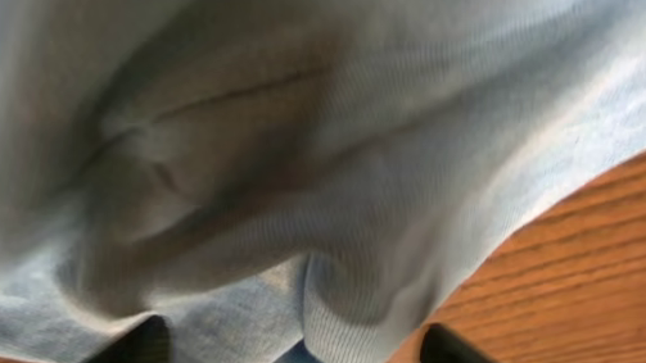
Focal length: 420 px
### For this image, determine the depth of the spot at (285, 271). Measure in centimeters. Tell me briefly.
It's 10.1 cm away.

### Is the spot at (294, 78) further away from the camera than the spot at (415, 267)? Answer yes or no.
no

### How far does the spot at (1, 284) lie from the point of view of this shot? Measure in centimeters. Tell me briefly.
Close to 9.8 cm.

